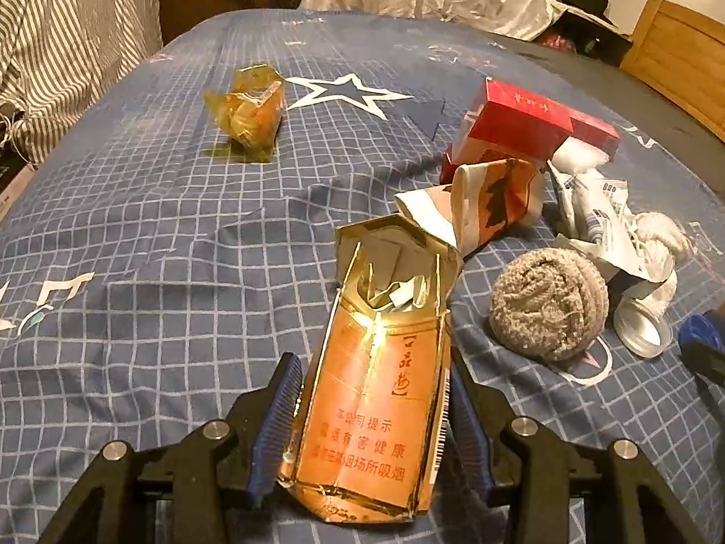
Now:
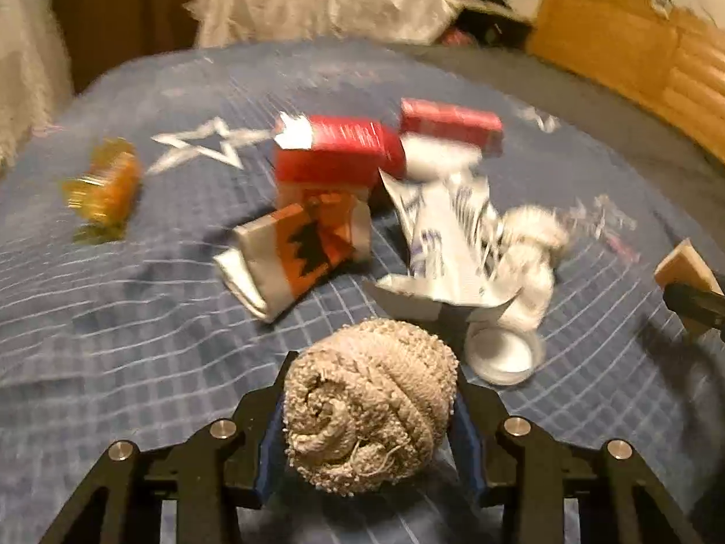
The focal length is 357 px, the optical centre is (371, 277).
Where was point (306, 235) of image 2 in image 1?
[497, 189]
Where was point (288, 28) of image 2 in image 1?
[393, 4]
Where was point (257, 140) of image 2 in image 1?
[394, 98]
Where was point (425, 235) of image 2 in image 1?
[597, 212]
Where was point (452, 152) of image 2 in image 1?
[584, 150]
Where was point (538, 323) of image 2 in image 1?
[663, 312]
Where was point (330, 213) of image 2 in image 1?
[520, 173]
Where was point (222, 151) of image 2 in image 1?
[363, 102]
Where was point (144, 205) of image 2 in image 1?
[289, 136]
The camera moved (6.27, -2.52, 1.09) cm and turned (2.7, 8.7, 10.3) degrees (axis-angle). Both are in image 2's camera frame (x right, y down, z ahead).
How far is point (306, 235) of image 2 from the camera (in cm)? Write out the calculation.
Match in image 1: (497, 189)
Lens distortion: too large to triangulate
Depth by eye ≈ 16.9 cm
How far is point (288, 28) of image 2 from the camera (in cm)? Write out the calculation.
Match in image 1: (393, 4)
Lens distortion: too large to triangulate
Depth by eye ≈ 116.0 cm
